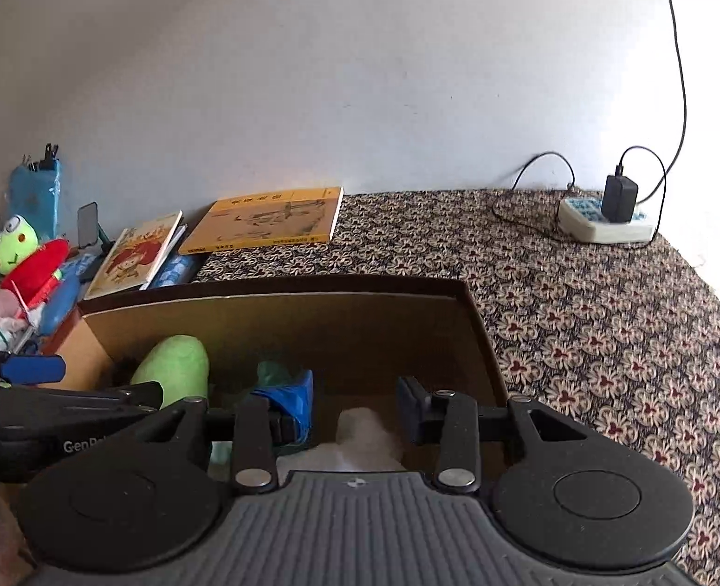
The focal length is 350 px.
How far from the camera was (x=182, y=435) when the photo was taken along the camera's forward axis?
0.066 metres

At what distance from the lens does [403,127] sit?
1.760 feet

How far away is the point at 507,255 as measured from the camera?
416 millimetres

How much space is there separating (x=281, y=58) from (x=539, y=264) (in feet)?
1.649

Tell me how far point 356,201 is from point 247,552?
0.577 m

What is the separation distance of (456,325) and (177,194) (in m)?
0.629

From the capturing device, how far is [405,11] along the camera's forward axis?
41.0 centimetres

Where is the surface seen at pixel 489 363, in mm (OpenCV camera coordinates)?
(62, 34, 157)

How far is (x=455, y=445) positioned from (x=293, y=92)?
0.586m

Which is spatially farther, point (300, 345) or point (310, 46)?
point (310, 46)

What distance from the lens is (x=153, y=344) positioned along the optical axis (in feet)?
0.819

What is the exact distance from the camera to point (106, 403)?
0.113 metres

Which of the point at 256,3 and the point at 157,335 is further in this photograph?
the point at 256,3

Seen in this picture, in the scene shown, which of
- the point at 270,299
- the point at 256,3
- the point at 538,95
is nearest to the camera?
the point at 270,299

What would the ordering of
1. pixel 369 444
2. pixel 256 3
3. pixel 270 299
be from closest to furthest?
pixel 369 444 → pixel 270 299 → pixel 256 3

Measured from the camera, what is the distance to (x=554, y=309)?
329 millimetres

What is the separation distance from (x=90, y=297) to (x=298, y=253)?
0.342 meters

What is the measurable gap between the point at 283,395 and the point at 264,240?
0.414 m

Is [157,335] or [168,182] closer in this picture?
[157,335]

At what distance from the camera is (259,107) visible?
51.8 cm

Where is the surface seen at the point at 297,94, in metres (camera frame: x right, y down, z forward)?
(-0.105, -0.331, 0.506)

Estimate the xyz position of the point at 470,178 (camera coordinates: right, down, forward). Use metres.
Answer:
(0.201, -0.208, 0.585)

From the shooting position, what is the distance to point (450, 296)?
0.683 feet
